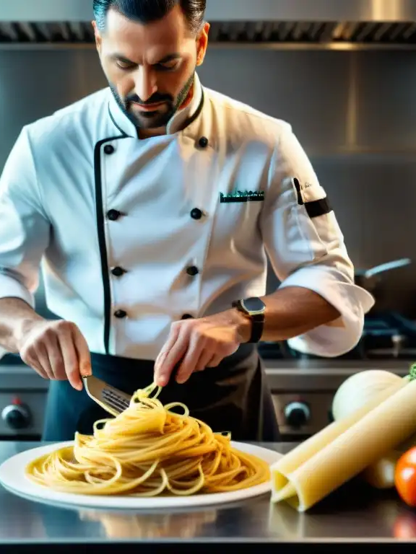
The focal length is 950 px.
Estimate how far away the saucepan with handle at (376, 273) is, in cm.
334.0
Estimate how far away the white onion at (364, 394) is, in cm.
171.4
